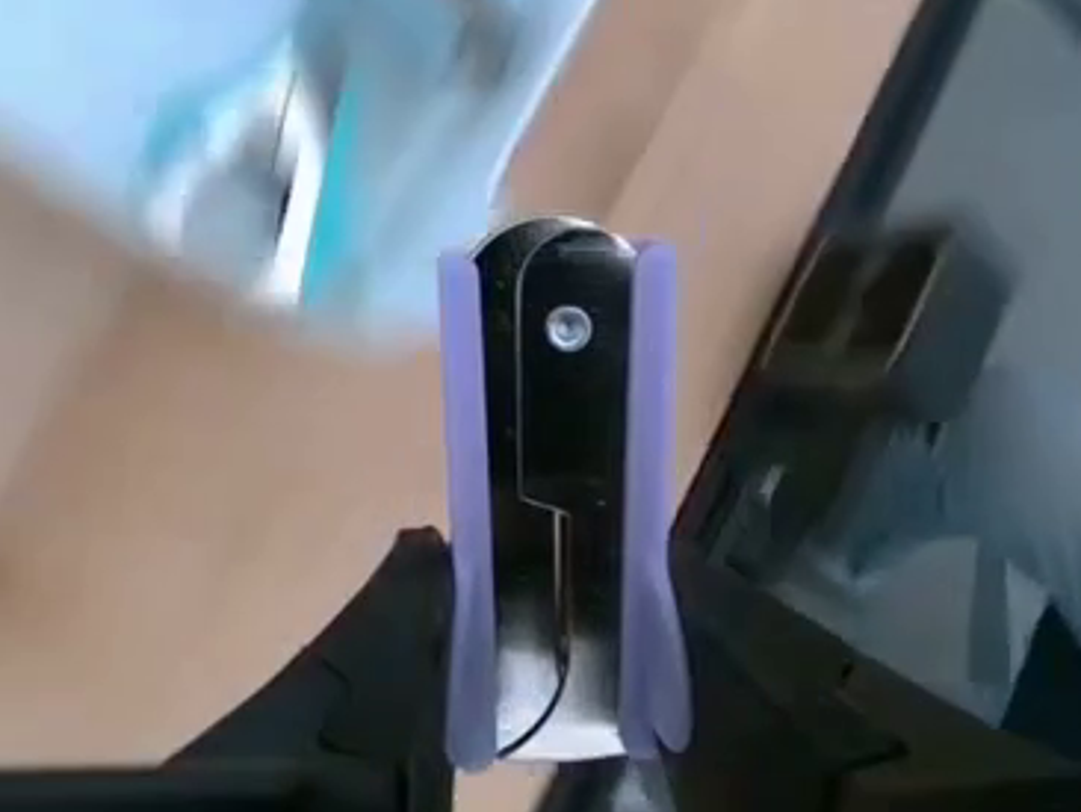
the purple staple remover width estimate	2.0 cm
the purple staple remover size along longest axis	5.3 cm
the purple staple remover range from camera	8.7 cm
